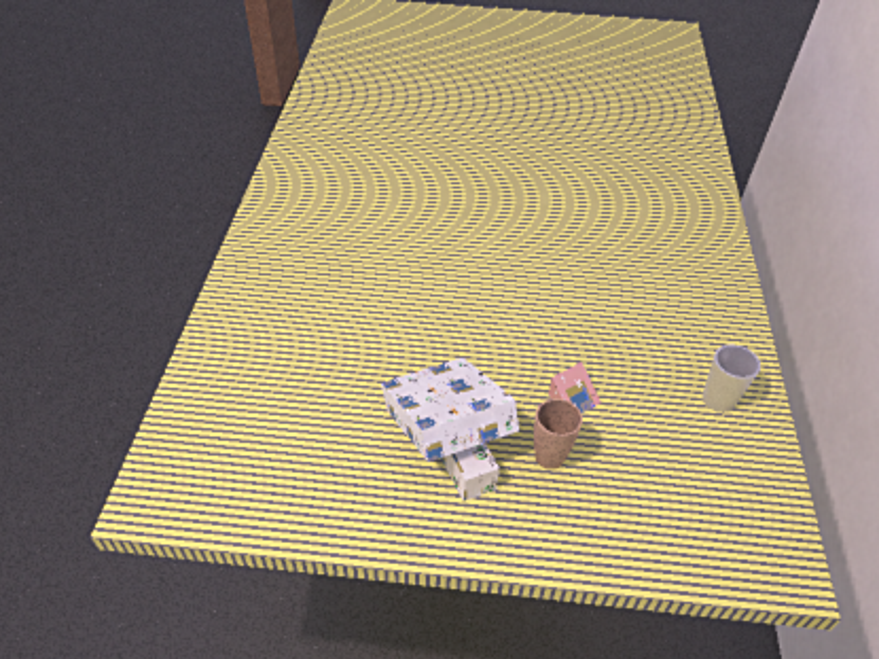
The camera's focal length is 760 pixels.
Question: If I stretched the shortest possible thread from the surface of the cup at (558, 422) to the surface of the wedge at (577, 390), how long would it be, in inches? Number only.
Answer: 1.9

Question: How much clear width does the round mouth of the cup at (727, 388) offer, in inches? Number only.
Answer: 1.9

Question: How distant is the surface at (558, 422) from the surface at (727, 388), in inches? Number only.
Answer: 8.4

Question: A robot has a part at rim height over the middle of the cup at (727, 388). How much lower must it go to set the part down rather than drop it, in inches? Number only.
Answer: 2.7

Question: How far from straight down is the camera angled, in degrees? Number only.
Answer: 44

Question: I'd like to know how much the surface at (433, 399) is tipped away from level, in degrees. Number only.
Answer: 27

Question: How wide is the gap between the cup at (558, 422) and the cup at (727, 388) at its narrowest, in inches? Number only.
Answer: 7.5

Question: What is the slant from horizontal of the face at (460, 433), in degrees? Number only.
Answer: 63

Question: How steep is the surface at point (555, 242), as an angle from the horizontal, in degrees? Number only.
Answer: 0

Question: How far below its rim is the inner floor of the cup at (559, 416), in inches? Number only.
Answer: 3.1

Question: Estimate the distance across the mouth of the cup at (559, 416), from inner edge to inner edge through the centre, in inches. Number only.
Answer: 1.8

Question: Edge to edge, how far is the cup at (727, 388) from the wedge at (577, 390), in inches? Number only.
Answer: 5.1

